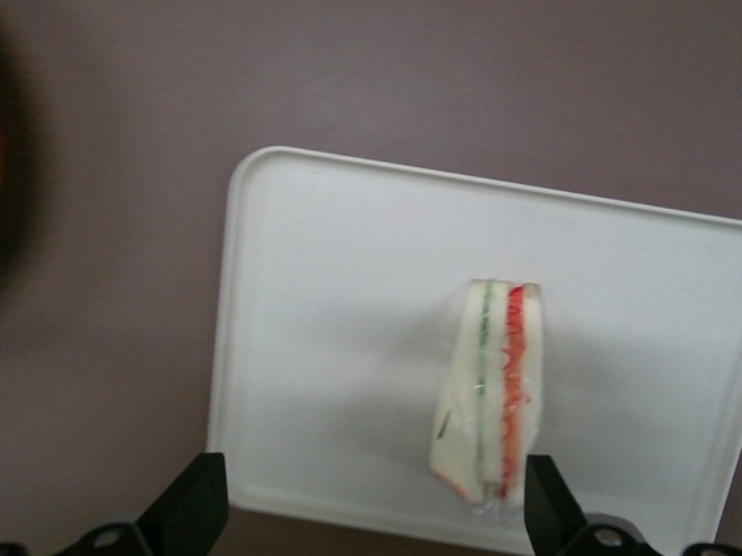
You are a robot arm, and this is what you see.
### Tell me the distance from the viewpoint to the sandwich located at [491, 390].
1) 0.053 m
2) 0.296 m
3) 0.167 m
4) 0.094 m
2)

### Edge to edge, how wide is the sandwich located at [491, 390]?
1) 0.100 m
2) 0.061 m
2)

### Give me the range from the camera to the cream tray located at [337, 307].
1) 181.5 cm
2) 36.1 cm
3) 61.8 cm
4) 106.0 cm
2)

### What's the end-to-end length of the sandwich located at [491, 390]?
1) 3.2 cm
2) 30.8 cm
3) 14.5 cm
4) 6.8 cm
3)

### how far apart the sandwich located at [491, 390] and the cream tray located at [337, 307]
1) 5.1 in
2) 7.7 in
1)

